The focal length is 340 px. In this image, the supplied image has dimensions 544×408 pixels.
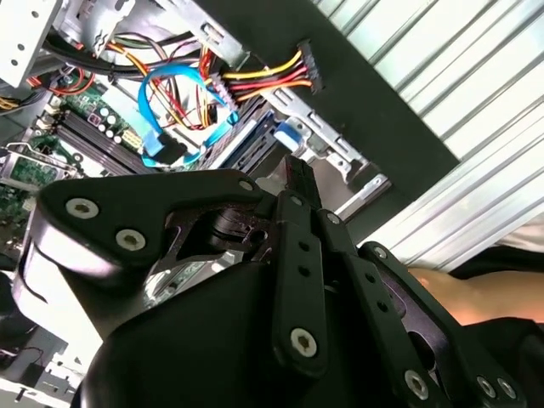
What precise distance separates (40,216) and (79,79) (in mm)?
301

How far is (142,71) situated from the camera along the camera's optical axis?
269 mm

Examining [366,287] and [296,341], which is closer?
[296,341]

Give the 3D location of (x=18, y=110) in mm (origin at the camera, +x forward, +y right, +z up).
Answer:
(333, -253, 93)

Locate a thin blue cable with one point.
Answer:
[144, 101]

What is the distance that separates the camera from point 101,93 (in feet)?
1.107

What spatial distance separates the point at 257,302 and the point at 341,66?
0.134m

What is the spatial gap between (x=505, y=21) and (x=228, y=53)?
293mm

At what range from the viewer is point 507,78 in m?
0.337

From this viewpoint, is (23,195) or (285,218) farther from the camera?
(23,195)

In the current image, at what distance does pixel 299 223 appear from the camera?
111 millimetres

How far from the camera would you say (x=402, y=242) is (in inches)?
17.57

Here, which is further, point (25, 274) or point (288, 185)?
point (288, 185)

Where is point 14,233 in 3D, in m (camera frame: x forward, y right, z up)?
(0.416, -0.321, -0.039)

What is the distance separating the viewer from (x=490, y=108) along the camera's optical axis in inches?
13.89

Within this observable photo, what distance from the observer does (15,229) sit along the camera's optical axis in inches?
16.37

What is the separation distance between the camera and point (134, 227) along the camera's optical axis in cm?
7.5

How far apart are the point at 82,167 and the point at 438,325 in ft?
1.278
